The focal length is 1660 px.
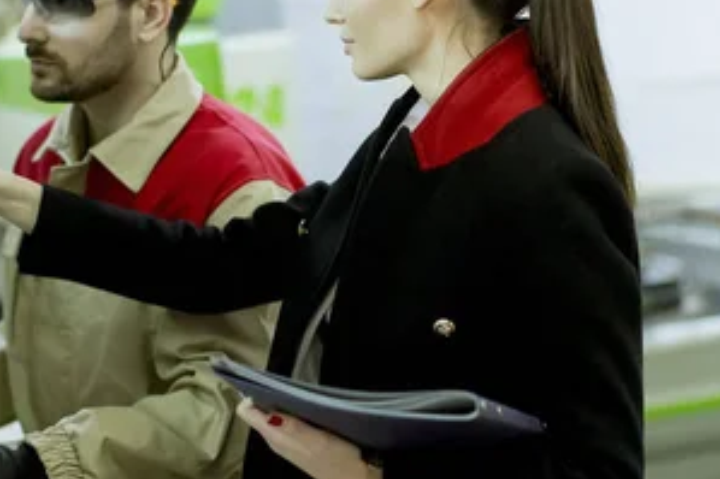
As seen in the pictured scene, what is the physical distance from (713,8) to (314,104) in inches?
76.0

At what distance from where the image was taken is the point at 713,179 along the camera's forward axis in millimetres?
6856

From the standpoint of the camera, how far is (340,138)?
651cm

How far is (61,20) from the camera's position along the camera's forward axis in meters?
2.20

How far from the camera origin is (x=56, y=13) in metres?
2.20

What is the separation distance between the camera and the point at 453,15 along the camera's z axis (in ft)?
5.85

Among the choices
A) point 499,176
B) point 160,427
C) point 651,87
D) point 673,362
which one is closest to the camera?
point 499,176

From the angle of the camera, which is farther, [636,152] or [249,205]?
[636,152]

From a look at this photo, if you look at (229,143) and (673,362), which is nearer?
(229,143)

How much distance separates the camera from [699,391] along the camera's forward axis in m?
4.54

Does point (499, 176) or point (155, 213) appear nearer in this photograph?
point (499, 176)

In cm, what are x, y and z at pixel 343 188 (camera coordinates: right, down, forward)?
(-2, -6, 191)

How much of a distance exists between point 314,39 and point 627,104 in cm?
149

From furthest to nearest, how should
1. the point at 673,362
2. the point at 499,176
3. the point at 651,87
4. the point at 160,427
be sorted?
the point at 651,87, the point at 673,362, the point at 160,427, the point at 499,176

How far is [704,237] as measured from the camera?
5.14 metres

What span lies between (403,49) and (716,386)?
2990 millimetres

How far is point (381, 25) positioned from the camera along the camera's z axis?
5.85 feet

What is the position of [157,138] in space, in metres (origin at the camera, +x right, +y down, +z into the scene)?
(-0.27, -0.14, 2.23)

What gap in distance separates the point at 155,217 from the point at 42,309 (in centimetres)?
30

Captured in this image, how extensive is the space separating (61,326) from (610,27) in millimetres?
5170

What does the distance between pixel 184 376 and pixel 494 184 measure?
63 cm

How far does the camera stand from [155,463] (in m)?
2.02

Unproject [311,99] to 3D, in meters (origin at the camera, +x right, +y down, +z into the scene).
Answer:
(-0.19, -0.55, 6.47)
